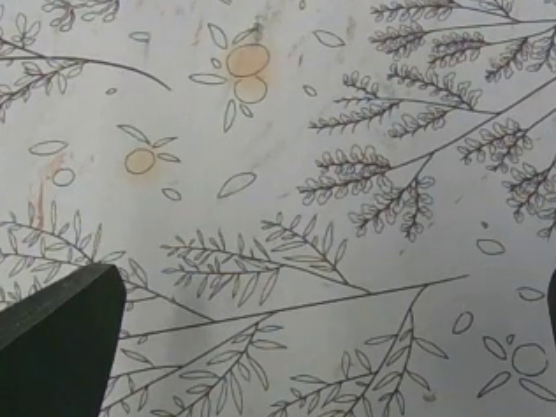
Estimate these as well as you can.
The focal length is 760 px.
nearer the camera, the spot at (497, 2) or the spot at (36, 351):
the spot at (36, 351)
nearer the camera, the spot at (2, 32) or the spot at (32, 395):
the spot at (32, 395)
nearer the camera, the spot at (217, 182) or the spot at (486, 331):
the spot at (486, 331)
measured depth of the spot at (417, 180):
199 mm
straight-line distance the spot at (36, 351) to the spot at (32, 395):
6 mm
